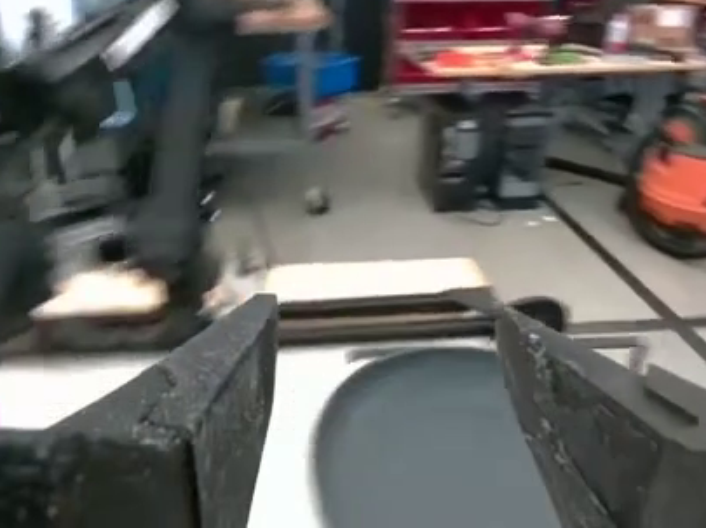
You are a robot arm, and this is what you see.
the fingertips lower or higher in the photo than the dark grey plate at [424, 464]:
higher
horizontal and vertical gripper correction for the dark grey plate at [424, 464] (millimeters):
right: 75 and down: 318
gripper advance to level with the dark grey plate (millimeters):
288
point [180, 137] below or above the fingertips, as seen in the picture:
above
